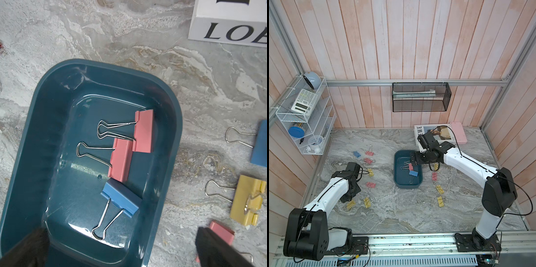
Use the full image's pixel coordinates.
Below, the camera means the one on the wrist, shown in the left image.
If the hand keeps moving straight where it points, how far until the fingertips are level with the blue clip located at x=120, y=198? ~95 mm.
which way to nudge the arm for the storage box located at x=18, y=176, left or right Left.
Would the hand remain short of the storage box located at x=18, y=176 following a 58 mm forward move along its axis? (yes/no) Yes.
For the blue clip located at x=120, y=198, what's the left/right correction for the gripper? Left 6 mm.
